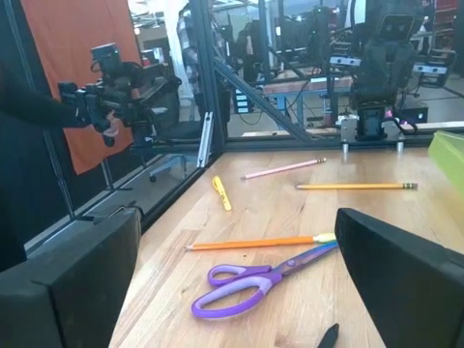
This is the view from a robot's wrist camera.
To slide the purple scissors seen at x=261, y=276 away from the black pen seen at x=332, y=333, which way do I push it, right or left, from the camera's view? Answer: left
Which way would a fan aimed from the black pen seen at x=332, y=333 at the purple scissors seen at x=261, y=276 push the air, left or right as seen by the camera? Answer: left
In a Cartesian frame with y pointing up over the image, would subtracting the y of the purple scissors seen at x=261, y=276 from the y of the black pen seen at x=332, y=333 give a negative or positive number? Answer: negative
